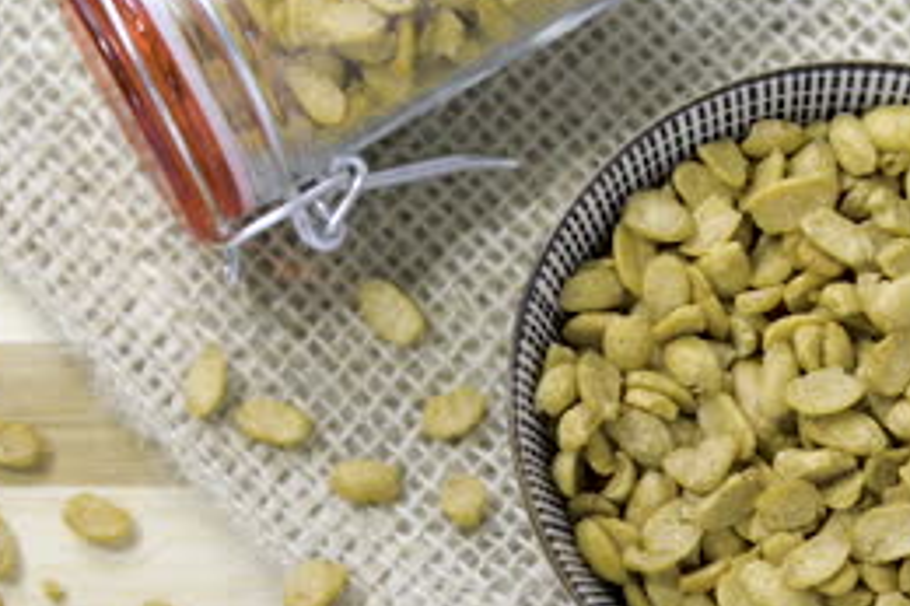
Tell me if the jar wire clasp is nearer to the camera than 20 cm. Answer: No.
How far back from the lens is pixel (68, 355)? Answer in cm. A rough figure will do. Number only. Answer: 45
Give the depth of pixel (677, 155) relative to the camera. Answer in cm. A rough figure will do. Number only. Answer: 40
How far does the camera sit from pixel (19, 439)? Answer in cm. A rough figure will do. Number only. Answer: 45
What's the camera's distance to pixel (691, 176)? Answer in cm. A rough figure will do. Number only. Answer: 40
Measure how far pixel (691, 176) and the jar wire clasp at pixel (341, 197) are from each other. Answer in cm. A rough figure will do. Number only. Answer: 6
